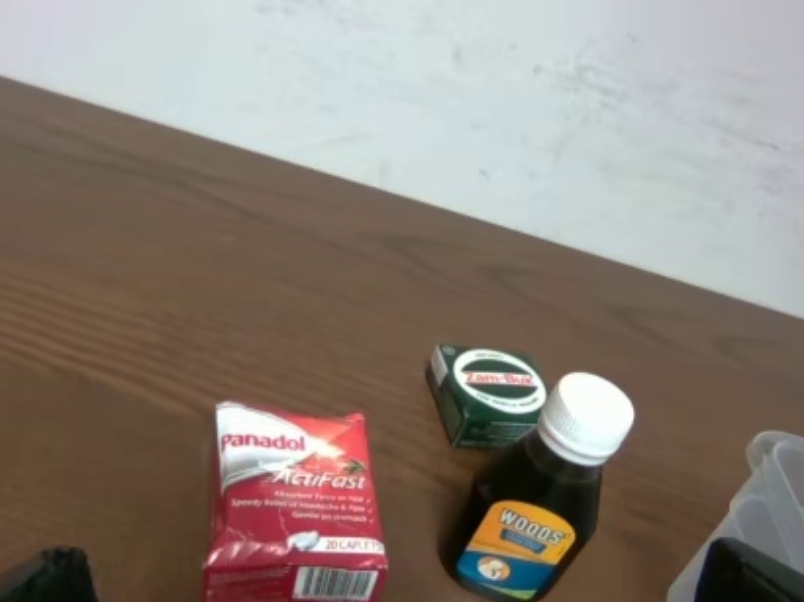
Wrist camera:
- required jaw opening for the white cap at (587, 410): 0.028 metres
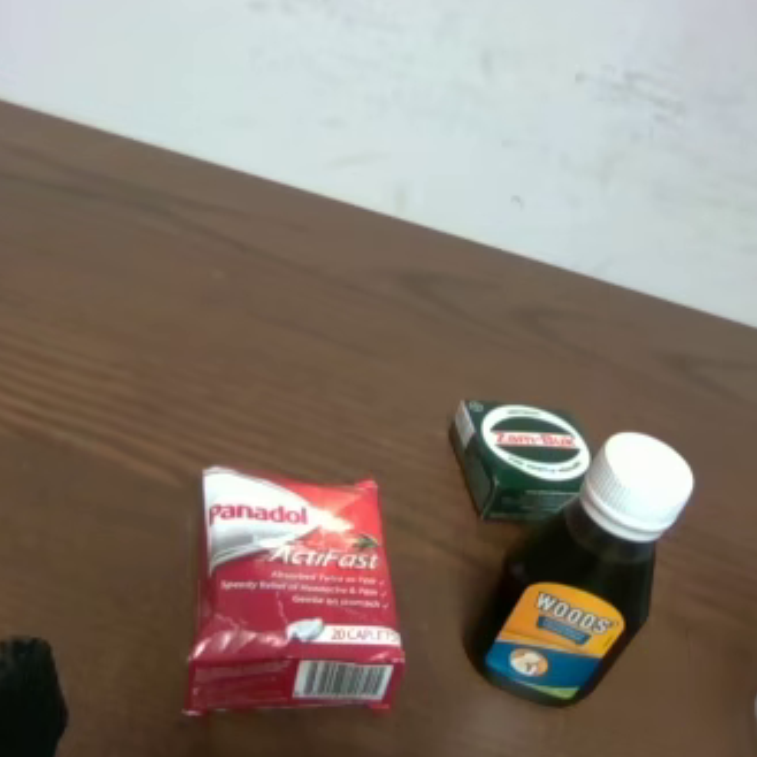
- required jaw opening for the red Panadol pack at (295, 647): 0.067 metres
